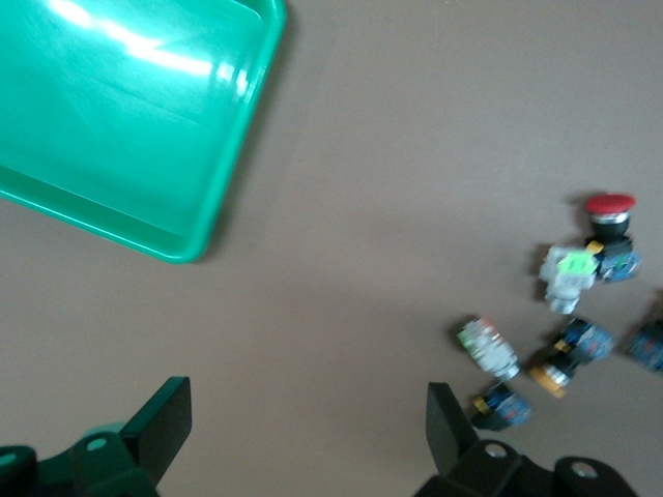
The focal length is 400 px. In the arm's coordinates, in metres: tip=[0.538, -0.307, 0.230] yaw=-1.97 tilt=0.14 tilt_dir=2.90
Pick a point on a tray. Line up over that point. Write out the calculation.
Tray: at (130, 95)
Where the gripper would land: (318, 263)
Error right in the picture ≈ -0.163 m
Error up in the picture ≈ 0.158 m
Picture right, in the arm's axes = (cos(yaw), sin(yaw)) = (cos(-1.97), sin(-1.97)) = (-0.389, -0.921)
Picture up, in the arm's axes = (-sin(yaw), cos(yaw)) = (0.921, -0.389)
Move = error right · picture right + error up · picture up = -0.163 · (-0.389, -0.921) + 0.158 · (0.921, -0.389) = (0.209, 0.089) m
Goal = tip + move = (0.538, -0.307) + (0.209, 0.089) = (0.747, -0.218) m
Length of the move = √(0.209² + 0.089²) = 0.227 m
Lined up to begin with (within 0.02 m)? 0.227 ≥ 0.02, so no
